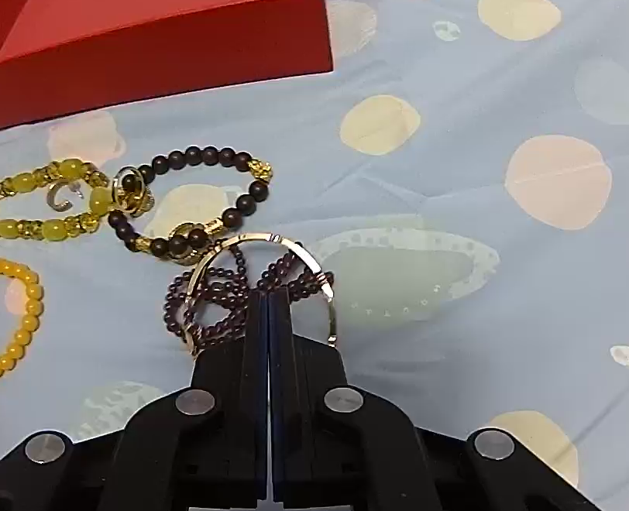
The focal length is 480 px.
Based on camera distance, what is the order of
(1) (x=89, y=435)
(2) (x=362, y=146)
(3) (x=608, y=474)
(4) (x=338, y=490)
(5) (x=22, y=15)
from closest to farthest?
(4) (x=338, y=490)
(3) (x=608, y=474)
(1) (x=89, y=435)
(2) (x=362, y=146)
(5) (x=22, y=15)

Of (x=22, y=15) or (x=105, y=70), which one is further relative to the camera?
(x=22, y=15)

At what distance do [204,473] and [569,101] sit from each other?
20.5 cm

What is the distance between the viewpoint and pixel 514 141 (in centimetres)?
18.6

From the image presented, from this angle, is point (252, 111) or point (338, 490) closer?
point (338, 490)

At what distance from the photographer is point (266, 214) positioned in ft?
0.62

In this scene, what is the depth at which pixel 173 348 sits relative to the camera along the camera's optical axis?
17.5cm

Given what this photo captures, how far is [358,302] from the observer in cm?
17.1

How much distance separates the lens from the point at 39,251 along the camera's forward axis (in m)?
0.20

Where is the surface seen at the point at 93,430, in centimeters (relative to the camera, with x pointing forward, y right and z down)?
(16.5, -8.3, 7.1)

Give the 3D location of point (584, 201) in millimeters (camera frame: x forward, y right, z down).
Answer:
(171, 109, -18)

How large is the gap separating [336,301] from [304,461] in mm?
100

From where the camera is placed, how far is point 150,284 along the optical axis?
0.19 m

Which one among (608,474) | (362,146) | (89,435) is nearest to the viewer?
(608,474)

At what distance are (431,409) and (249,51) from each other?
163 mm

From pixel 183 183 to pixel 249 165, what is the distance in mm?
31

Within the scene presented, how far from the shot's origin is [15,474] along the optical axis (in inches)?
2.29

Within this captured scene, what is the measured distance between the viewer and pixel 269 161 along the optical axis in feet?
0.65

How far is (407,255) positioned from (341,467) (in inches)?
4.34

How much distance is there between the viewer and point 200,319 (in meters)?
0.18

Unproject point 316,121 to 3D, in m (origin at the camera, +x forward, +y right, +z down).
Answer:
(0.204, 0.001, -0.058)

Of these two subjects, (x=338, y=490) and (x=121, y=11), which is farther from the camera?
(x=121, y=11)

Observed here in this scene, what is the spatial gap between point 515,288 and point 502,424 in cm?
4.9
